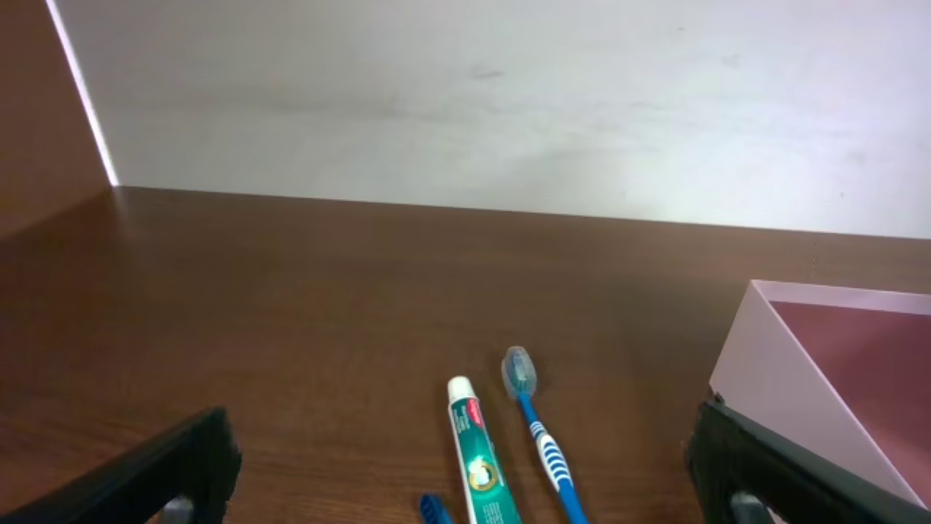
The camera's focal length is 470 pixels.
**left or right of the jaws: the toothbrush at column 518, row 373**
right

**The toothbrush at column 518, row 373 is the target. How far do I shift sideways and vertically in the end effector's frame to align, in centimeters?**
3.7 cm to the right; 14.1 cm down

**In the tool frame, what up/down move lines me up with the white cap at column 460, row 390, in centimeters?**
13.9 cm down

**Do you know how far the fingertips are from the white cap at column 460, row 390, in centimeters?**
22.0 cm

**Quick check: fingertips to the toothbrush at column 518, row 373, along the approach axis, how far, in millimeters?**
191 mm

